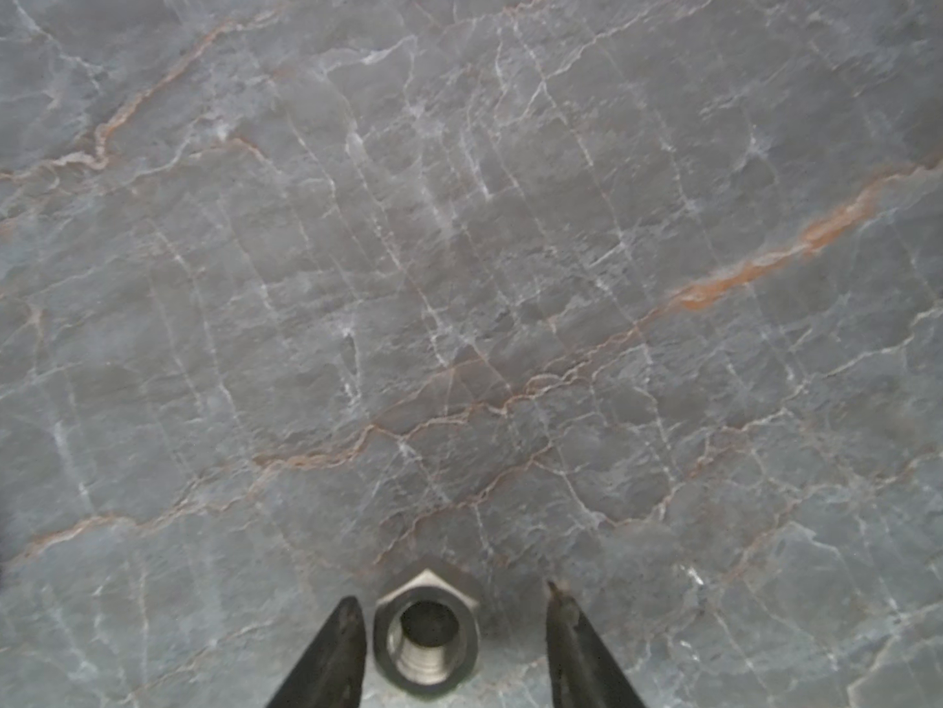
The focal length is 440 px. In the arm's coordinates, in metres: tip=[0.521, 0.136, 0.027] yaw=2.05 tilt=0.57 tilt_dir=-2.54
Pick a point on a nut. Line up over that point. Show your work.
Nut: at (426, 632)
Where the gripper would land: (448, 616)
Gap right in the image ≈ -0.006 m
Gap up in the image ≈ -0.007 m
Image right, in the arm's axes = (cos(yaw), sin(yaw)) = (cos(2.05), sin(2.05)) = (-0.461, 0.887)
Image up, in the arm's axes = (-sin(yaw), cos(yaw)) = (-0.887, -0.461)
Move = gap right × image right + gap up × image up = -0.006 × (-0.461, 0.887) + (-0.007) × (-0.887, -0.461) = (0.009, -0.002) m
Target = tip + move = (0.521, 0.136) + (0.009, -0.002) = (0.530, 0.134) m
Distance to move = √(0.009² + (-0.002)²) = 0.009 m
Lined up before moving (within 0.02 m)? 0.009 < 0.02, so yes
